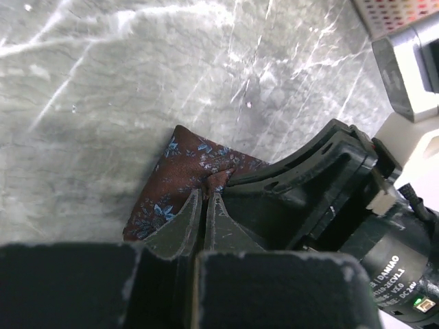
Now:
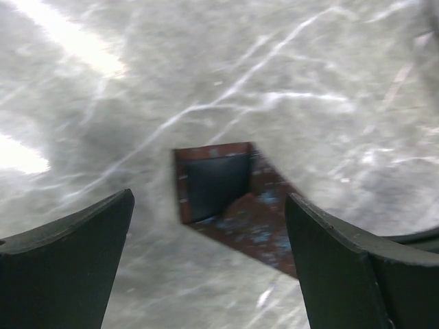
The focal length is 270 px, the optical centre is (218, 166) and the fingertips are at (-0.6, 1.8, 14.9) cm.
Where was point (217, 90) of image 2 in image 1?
[32, 18]
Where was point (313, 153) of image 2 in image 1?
[204, 82]
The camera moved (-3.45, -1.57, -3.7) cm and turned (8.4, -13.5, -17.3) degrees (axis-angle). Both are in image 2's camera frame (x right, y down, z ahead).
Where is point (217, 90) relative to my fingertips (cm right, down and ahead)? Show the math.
In image 1: (32, 18)
Lens distortion: small
Corrected for the turn = (32, 18) rotated by (-8.4, 13.5, 17.3) degrees = (159, 46)
Parallax in x = 159 - 217 = -58 px
Pixels from centre = 159 - 218 = -59 px
Depth = (focal length * move right - pixels from centre * move ahead) / parallax = (270 * (-3.45) - (-59) * (-3.7)) / (-58) = (-931.5 - 218.3) / (-58) = -1149.8 / (-58) = 19.8 cm
Right of the camera = (x - centre x) * depth / focal length = (217 - 218) * 19.8 / 270 = -0.1 cm
Down from the camera = (y - centre y) * depth / focal length = (90 - 166) * 19.8 / 270 = -5.6 cm
Offset = (right, down, depth) - fingertips = (-0.1, -5.6, 19.8) - (-0.6, 1.8, 14.9) = (0.5, -7.4, 4.9) cm
Between the fingers? no
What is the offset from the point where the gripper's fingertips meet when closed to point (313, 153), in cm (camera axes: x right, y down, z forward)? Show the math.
In image 1: (204, 82)
Lens distortion: small
Corrected for the turn = (204, 82) rotated by (-8.4, 13.5, 17.3) degrees = (286, 131)
Parallax in x = 286 - 313 = -27 px
Pixels from centre = 286 - 218 = 68 px
Depth = (focal length * move right - pixels from centre * move ahead) / parallax = (270 * (-3.45) - 68 * (-3.7)) / (-27) = (-931.5 - (-251.6)) / (-27) = -679.9 / (-27) = 25.2 cm
Right of the camera = (x - centre x) * depth / focal length = (313 - 218) * 25.2 / 270 = 8.9 cm
Down from the camera = (y - centre y) * depth / focal length = (153 - 166) * 25.2 / 270 = -1.2 cm
Offset = (right, down, depth) - fingertips = (8.9, -1.2, 25.2) - (-0.6, 1.8, 14.9) = (9.5, -3.0, 10.3) cm
Between the fingers? no
